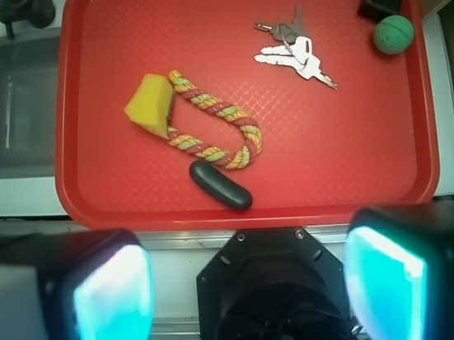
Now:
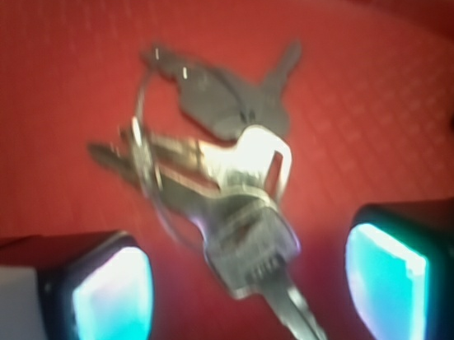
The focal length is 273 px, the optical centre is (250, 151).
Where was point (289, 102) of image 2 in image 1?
[303, 25]
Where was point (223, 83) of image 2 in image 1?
[282, 26]
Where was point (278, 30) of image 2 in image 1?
[291, 1]
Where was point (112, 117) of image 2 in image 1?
[255, 48]
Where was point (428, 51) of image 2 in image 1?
out of view
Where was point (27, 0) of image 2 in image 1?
[200, 20]
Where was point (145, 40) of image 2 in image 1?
[251, 21]
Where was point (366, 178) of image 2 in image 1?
[333, 40]
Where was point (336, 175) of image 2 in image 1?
[324, 42]
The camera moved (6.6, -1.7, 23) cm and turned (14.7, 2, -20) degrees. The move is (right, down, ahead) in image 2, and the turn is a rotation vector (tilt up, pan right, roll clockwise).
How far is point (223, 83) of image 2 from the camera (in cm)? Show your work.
Same point in image 1: (282, 26)
Lens distortion: small
Corrected for the turn = (282, 26) rotated by (-14.7, -2, 20) degrees = (297, 117)
Disparity in x = 297 − 223 = 74 px
Pixels from centre = 297 − 250 = 47 px
Depth = (focal length × move right − pixels from centre × move ahead) ÷ disparity = (273 × 6.6 − 47 × 23) ÷ 74 = (1801.8 − 1081) ÷ 74 = 720.8 ÷ 74 = 9.7 cm
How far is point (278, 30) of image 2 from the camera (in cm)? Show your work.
Same point in image 1: (291, 1)
Lens distortion: small
Corrected for the turn = (291, 1) rotated by (-14.7, -2, 20) degrees = (311, 100)
Disparity in y = 100 − 30 = 70 px
Pixels from centre = 100 − 151 = -51 px
Depth = (focal length × move down − pixels from centre × move ahead) ÷ disparity = (273 × (-1.7) − (-51) × 23) ÷ 70 = (-464.1 − (-1173)) ÷ 70 = 708.9 ÷ 70 = 10.1 cm
